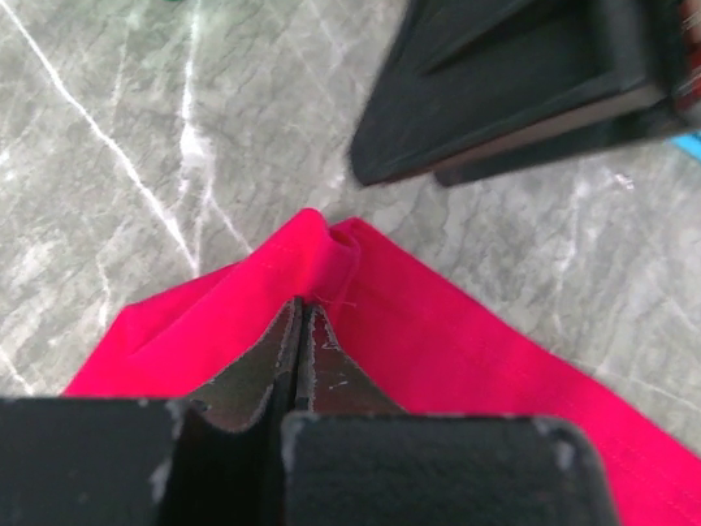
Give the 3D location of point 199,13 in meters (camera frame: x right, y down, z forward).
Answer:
(-0.067, -0.111, 0.220)

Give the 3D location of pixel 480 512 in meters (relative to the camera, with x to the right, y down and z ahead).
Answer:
(0.008, 0.014, 0.030)

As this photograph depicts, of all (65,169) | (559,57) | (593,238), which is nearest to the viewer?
(559,57)

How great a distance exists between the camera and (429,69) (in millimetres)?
122

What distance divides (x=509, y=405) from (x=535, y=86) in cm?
13.4

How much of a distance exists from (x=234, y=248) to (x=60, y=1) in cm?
13.6

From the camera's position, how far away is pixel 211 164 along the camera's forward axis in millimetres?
208

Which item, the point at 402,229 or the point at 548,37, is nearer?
the point at 548,37

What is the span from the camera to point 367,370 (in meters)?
0.197

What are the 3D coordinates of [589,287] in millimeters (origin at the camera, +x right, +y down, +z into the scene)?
(100, 10, 216)

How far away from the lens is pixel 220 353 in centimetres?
18.0

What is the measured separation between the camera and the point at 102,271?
0.194 meters

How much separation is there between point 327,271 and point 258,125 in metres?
0.074

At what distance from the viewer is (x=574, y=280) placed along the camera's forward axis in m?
0.216

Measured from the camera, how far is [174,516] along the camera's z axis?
3.6 cm

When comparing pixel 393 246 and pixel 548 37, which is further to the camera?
pixel 393 246

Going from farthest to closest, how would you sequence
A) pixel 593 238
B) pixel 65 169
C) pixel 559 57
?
pixel 593 238 > pixel 65 169 > pixel 559 57

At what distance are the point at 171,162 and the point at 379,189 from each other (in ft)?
0.286

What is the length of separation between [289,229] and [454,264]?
0.230ft

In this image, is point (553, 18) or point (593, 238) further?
point (593, 238)

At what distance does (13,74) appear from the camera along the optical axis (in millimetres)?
205

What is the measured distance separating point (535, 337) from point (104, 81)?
0.685 feet

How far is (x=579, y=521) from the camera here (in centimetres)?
3.0
